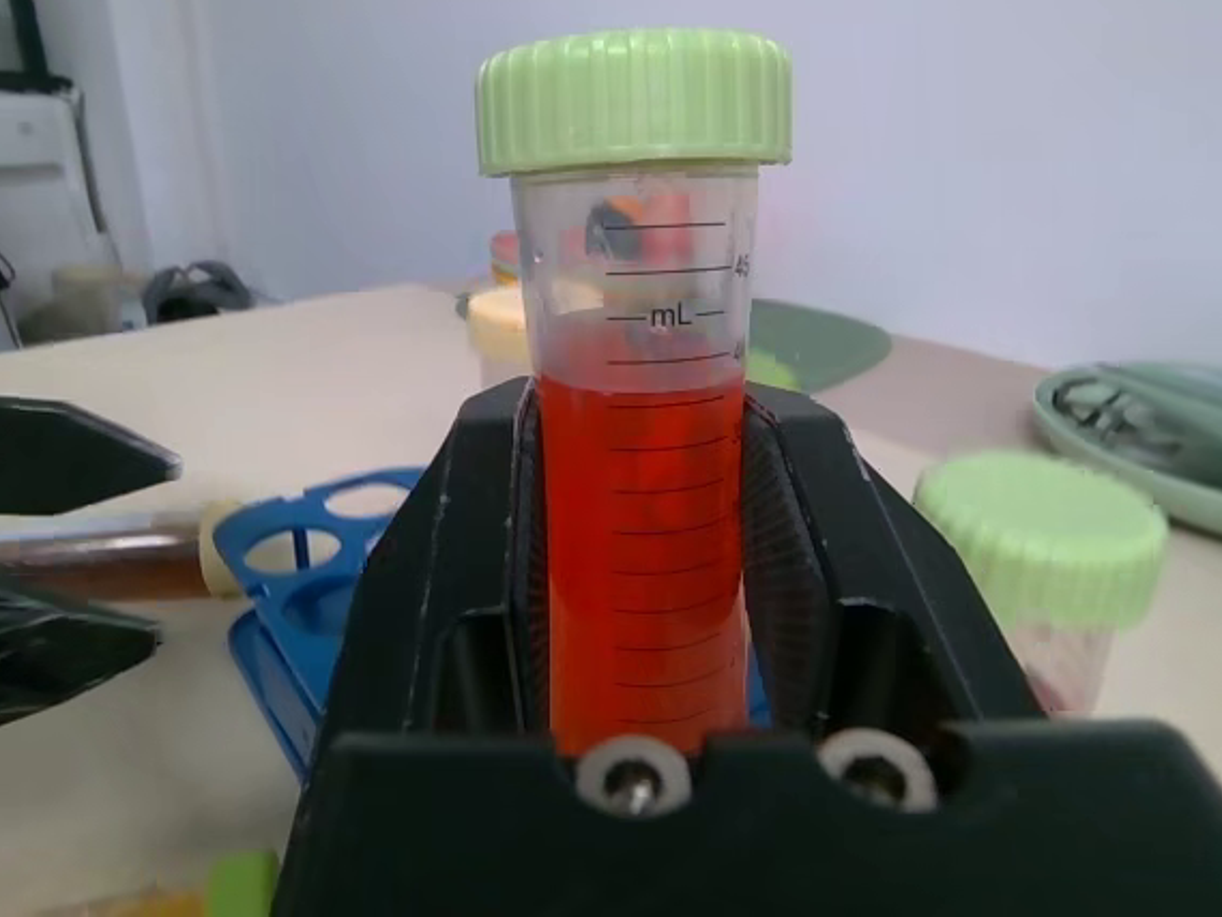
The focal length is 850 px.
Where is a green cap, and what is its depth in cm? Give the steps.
Position in the image: (623, 95)
Endpoints: (476, 106), (792, 92)
Span in the image = sqrt((792 - 476)**2 + (106 - 92)**2) = 316 px
True span ~ 3.0 cm
Depth = focal length * true span / span in the image = 850 * 3.0 / 316 = 8.1 cm
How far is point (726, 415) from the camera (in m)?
0.091
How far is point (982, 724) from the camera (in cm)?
6.1
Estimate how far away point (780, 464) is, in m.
0.081
